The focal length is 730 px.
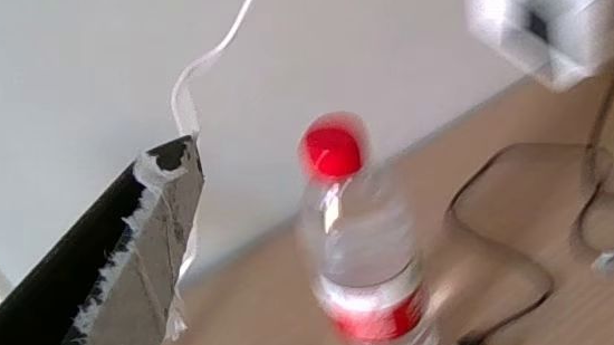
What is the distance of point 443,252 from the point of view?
2.038ft

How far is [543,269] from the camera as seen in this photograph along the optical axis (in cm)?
58.3

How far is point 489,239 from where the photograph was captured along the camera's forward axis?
622mm

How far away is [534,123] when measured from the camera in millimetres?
720

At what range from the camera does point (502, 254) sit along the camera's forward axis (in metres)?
0.61
